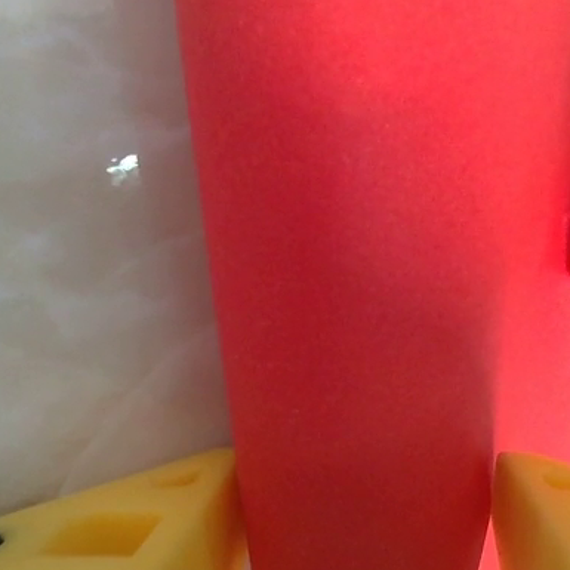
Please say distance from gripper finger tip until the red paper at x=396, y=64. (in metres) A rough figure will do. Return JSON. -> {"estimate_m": 0.06}
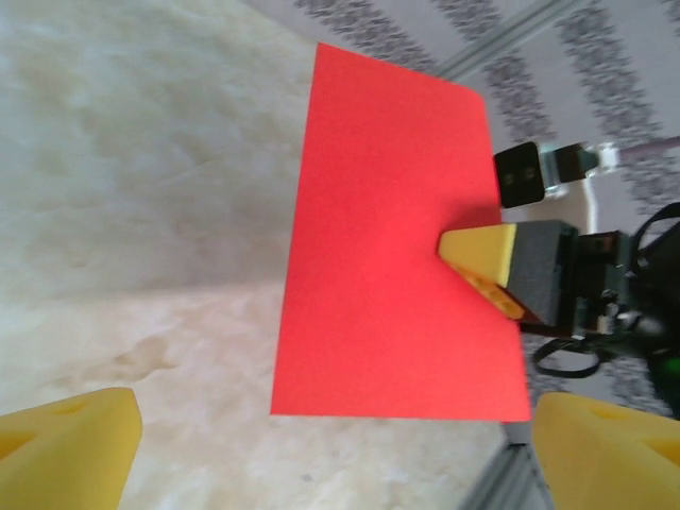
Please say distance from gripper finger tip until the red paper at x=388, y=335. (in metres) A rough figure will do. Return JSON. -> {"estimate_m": 0.10}
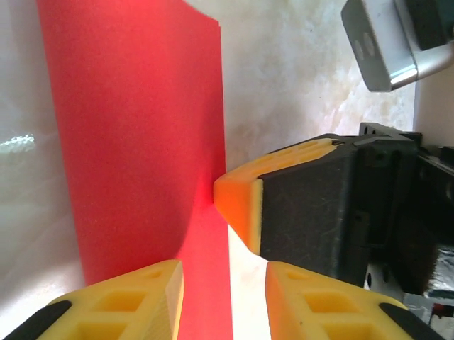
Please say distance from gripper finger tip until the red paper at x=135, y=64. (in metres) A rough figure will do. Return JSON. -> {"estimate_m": 0.08}
